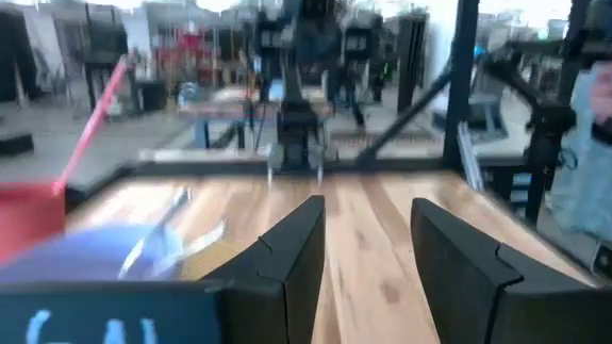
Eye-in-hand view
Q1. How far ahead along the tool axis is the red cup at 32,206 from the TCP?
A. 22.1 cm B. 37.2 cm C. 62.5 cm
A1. A. 22.1 cm

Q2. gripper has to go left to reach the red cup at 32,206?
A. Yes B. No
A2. A. Yes

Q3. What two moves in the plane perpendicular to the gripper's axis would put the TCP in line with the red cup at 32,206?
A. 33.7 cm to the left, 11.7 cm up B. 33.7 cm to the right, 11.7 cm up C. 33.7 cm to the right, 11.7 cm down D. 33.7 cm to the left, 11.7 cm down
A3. D. 33.7 cm to the left, 11.7 cm down

